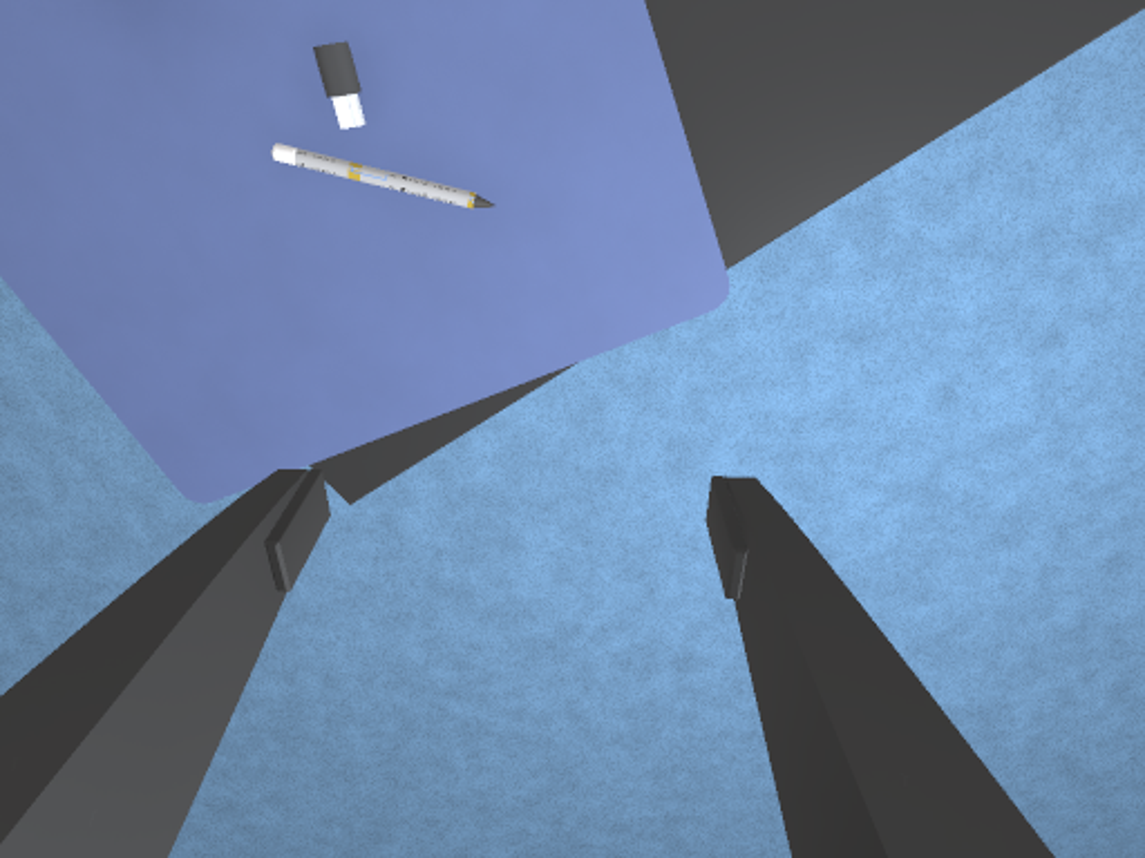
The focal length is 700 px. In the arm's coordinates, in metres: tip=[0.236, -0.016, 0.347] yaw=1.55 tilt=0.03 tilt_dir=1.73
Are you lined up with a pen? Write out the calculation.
Pen: at (379, 177)
Going straight down, the gripper lands at: (543, 185)
Offset right in the image ≈ -0.088 m
Offset up in the image ≈ 0.005 m
Image right, in the arm's axes = (cos(yaw), sin(yaw)) = (cos(1.55), sin(1.55)) = (0.021, 1.000)
Image up, in the arm's axes = (-sin(yaw), cos(yaw)) = (-1.000, 0.021)
Move = offset right × image right + offset up × image up = -0.088 × (0.021, 1.000) + 0.005 × (-1.000, 0.021) = (-0.007, -0.088) m
Target = tip + move = (0.236, -0.016) + (-0.007, -0.088) = (0.229, -0.104) m
Distance to move = √((-0.007)² + (-0.088)²) = 0.088 m
Lined up (within 0.02 m)? 0.088 ≥ 0.02, so no
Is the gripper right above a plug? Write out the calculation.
Plug: at (341, 81)
Going straight down, the gripper lands at: (543, 185)
Offset right in the image ≈ -0.099 m
Offset up in the image ≈ 0.052 m
Image right, in the arm's axes = (cos(yaw), sin(yaw)) = (cos(1.55), sin(1.55)) = (0.021, 1.000)
Image up, in the arm's axes = (-sin(yaw), cos(yaw)) = (-1.000, 0.021)
Move = offset right × image right + offset up × image up = -0.099 × (0.021, 1.000) + 0.052 × (-1.000, 0.021) = (-0.054, -0.098) m
Target = tip + move = (0.236, -0.016) + (-0.054, -0.098) = (0.182, -0.114) m
Distance to move = √((-0.054)² + (-0.098)²) = 0.112 m
Lined up (within 0.02 m)? 0.112 ≥ 0.02, so no
